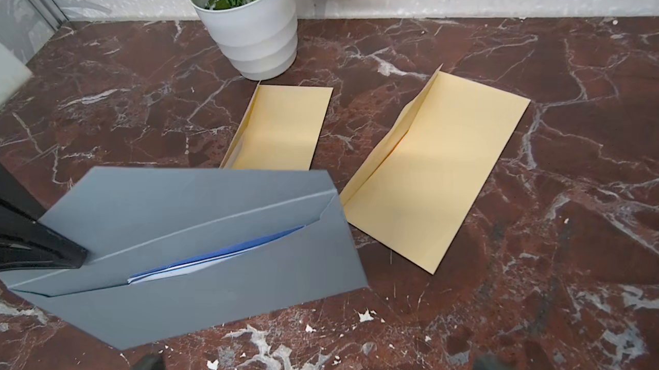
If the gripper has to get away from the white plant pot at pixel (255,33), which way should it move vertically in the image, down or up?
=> Down.
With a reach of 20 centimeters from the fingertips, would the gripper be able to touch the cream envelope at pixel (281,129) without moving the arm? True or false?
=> False.
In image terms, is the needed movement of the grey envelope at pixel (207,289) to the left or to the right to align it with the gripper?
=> Right.
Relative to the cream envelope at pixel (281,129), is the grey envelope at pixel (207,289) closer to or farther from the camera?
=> Closer.
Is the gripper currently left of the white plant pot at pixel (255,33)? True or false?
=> False.
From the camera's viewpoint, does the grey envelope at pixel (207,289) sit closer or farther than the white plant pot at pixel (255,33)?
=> Closer.
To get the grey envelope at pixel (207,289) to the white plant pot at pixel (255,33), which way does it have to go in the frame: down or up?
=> Up.
